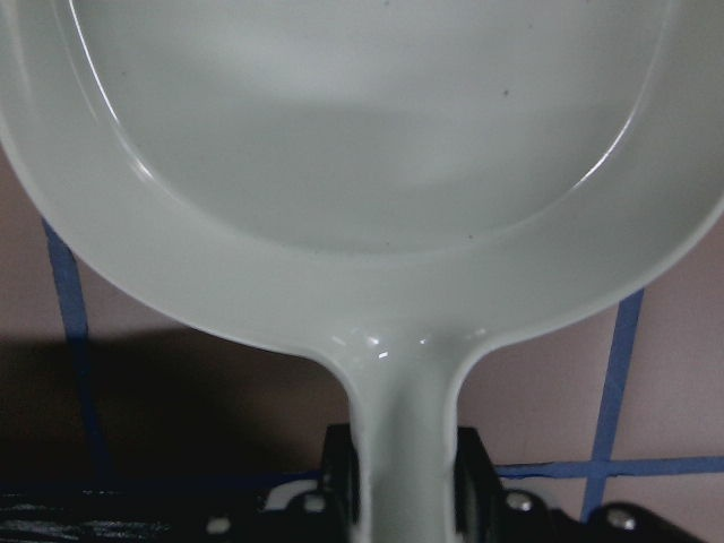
Looking at the spot at (x=35, y=188) and the spot at (x=34, y=498), what sits nearer the lens is the spot at (x=35, y=188).
The spot at (x=91, y=17) lies at roughly 16.4 cm from the camera.
Looking at the spot at (x=510, y=330) and the spot at (x=382, y=110), what sits nearer the lens is the spot at (x=510, y=330).
From the viewpoint of this photo, the spot at (x=179, y=51) is 17.1 cm away.
Along the camera's viewing axis, the spot at (x=206, y=292) is 15.5 cm out.
A string stretched from the spot at (x=510, y=330) to the spot at (x=382, y=110) would measure 8.7 cm.
